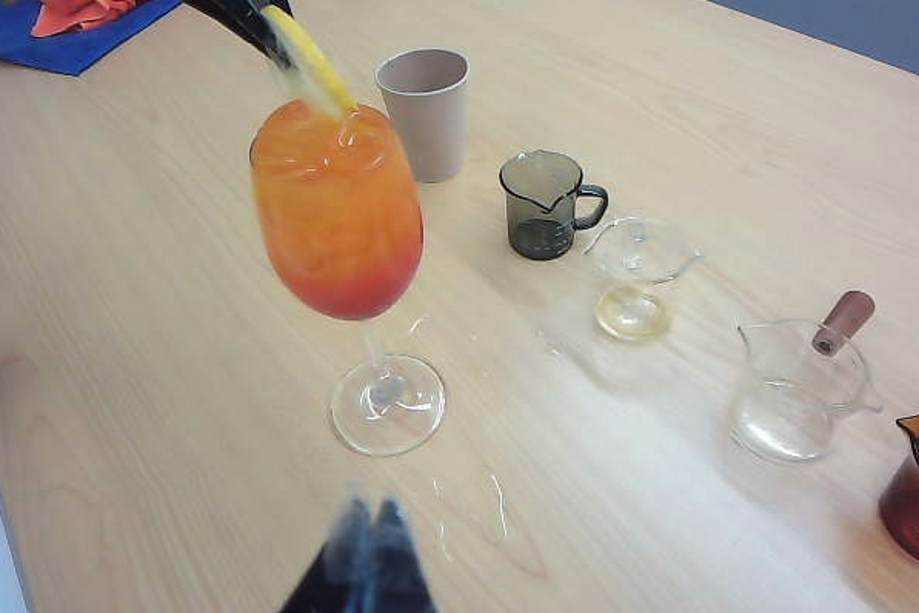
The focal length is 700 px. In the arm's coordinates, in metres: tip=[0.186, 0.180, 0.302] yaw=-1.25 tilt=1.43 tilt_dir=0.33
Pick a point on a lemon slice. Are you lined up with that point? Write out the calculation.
Lemon slice: at (317, 77)
Going straight down, the gripper lands: below the picture
Gap right in the picture ≈ -0.052 m
Gap up in the picture ≈ 0.229 m
Picture right, in the arm's axes = (cos(yaw), sin(yaw)) = (cos(-1.25), sin(-1.25)) = (0.315, -0.949)
Picture up, in the arm's axes = (-sin(yaw), cos(yaw)) = (0.949, 0.315)
Move = gap right · picture right + gap up · picture up = -0.052 · (0.315, -0.949) + 0.229 · (0.949, 0.315) = (0.201, 0.121) m
New position = tip + move = (0.186, 0.180) + (0.201, 0.121) = (0.387, 0.301) m
Length of the move = √(0.201² + 0.121²) = 0.235 m
Lined up (within 0.02 m)? 0.235 ≥ 0.02, so no
